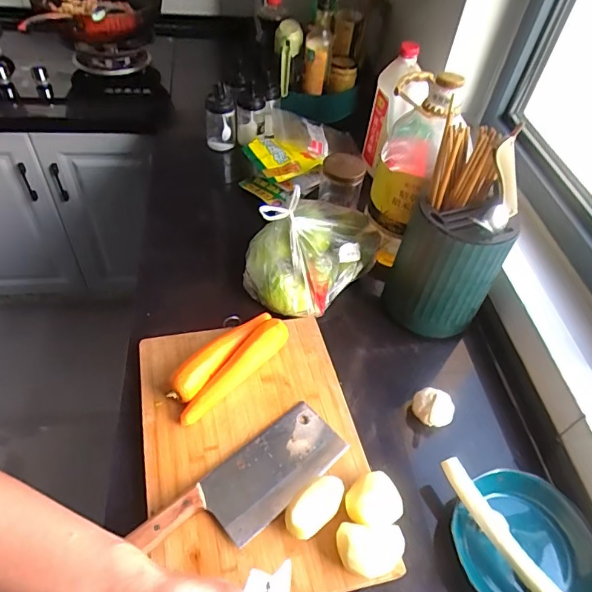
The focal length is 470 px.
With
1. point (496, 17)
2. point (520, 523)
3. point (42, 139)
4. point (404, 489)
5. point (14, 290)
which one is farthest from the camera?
point (14, 290)

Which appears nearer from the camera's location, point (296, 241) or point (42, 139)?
point (296, 241)

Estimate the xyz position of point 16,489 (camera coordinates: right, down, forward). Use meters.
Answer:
(-0.199, 0.138, 0.336)

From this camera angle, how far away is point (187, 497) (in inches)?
20.84

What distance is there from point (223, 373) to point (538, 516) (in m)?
0.42

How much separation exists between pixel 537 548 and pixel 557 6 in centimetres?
89.9

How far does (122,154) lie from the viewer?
45.23 inches

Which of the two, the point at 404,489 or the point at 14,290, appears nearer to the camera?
the point at 404,489

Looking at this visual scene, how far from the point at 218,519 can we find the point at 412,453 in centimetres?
29.2

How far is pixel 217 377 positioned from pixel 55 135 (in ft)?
2.64

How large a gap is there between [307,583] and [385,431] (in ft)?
0.78

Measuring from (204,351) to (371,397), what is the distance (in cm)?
25.8

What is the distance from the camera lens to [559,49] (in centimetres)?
90.3

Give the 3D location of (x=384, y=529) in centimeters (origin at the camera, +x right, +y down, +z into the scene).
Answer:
(9.8, 25.7, 52.0)

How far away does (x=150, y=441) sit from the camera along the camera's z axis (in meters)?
0.59

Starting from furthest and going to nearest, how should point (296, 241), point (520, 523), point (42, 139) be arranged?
point (42, 139), point (296, 241), point (520, 523)

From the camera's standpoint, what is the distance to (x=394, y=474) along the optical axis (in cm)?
64.7

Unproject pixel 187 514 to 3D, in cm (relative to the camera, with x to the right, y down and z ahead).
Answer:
(-12.0, 24.2, 52.2)

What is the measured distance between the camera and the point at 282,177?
937mm

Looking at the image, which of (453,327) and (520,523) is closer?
(520,523)

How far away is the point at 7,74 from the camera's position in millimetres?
1094

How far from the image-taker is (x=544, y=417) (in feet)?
2.14

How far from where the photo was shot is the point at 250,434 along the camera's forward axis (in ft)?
2.00
